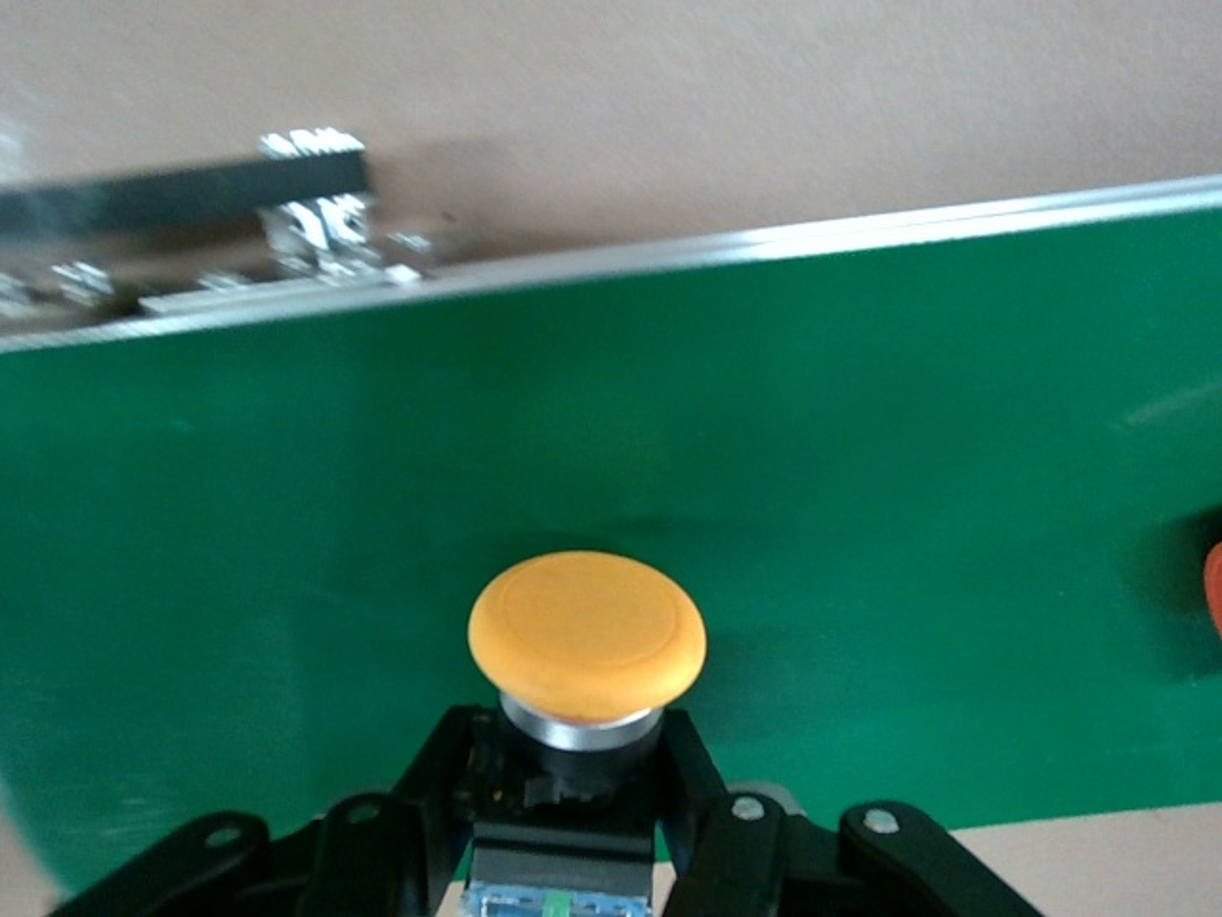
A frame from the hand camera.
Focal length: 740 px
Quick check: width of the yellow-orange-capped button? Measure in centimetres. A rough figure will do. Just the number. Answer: 4
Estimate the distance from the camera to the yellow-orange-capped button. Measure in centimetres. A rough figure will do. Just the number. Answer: 12
